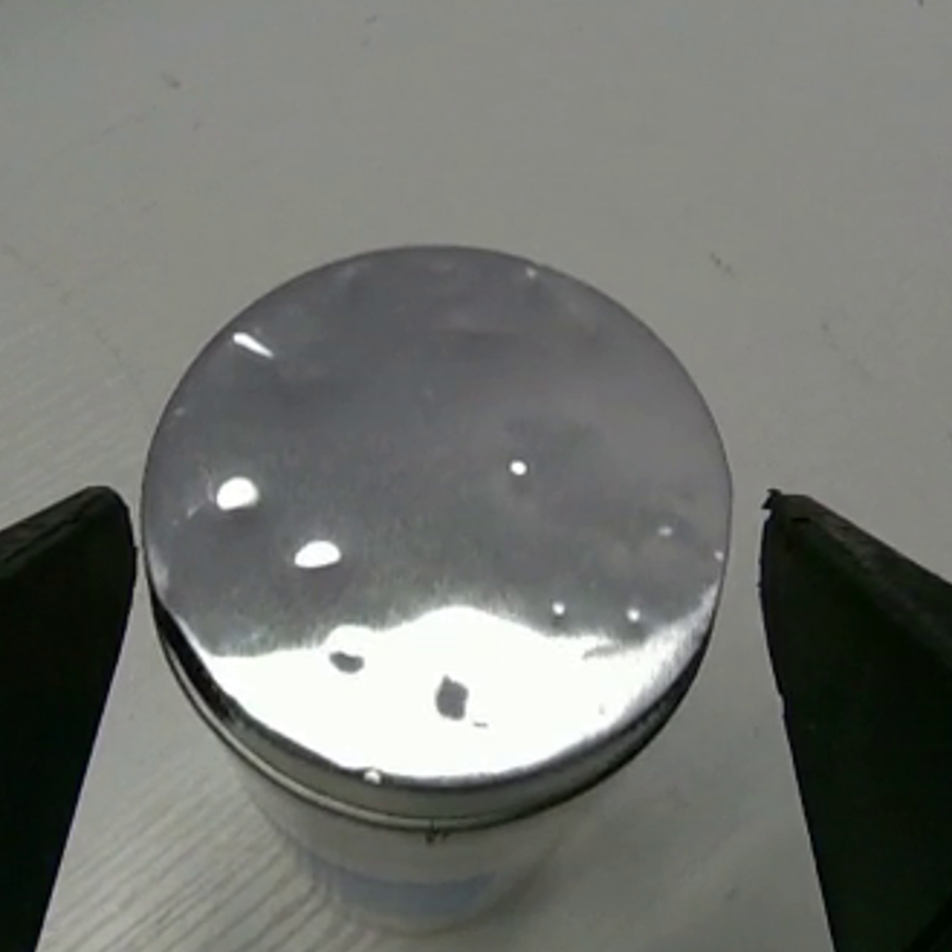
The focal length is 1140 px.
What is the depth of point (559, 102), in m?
0.33
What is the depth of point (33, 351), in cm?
27.9
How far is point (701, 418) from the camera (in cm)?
11.3
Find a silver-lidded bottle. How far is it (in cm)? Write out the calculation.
Location: (435, 478)
Endpoints: (217, 335), (636, 755)
Size in the image = √((636 − 217)² + (755 − 335)²) = 593 px
True size ≈ 5.7 cm
Depth = focal length × true size / size in the image = 1140 × 5.7 / 593 = 11.0 cm
